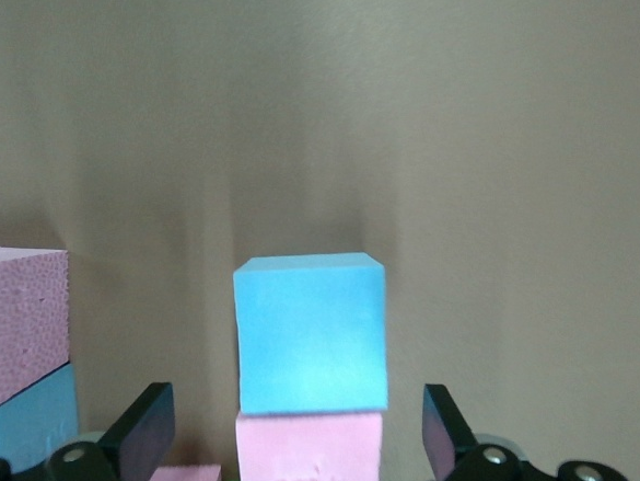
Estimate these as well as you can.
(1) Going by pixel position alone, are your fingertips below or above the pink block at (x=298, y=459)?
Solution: above
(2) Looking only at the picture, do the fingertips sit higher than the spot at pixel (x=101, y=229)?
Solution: no
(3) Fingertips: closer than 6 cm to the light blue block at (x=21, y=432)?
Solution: no
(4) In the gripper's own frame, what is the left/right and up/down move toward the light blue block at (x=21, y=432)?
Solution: left: 12.3 cm; down: 2.0 cm
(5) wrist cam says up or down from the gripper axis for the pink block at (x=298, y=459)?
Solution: down
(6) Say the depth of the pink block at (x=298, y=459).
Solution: 16.9 cm
